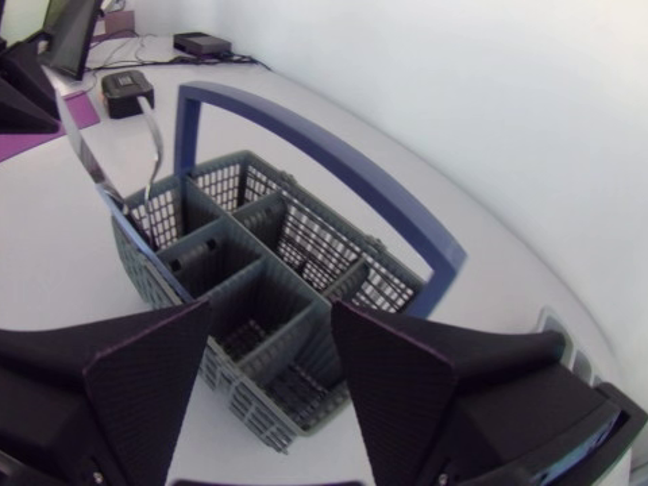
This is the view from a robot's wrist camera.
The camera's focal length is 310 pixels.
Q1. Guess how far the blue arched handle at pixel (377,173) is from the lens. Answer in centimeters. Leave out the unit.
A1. 13.3

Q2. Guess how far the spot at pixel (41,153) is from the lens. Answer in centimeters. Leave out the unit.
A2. 36.2

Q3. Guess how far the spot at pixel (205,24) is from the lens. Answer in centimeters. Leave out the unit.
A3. 95.4

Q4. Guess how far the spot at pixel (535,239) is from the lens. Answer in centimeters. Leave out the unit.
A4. 54.2

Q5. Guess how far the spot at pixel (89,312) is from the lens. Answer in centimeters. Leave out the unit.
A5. 24.2

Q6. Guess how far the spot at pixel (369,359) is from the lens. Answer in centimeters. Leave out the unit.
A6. 9.1

